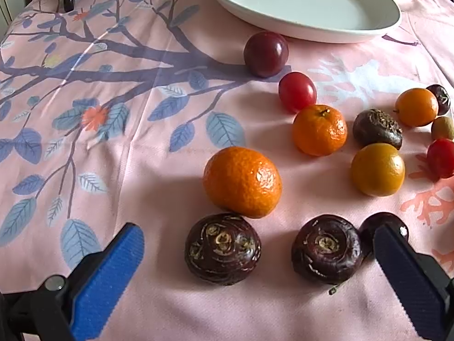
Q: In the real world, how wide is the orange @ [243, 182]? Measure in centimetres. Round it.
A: 4
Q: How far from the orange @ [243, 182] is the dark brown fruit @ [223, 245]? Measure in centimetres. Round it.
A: 3
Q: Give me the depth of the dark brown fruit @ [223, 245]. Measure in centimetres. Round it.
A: 14
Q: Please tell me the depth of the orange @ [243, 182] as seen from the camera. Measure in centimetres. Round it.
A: 14
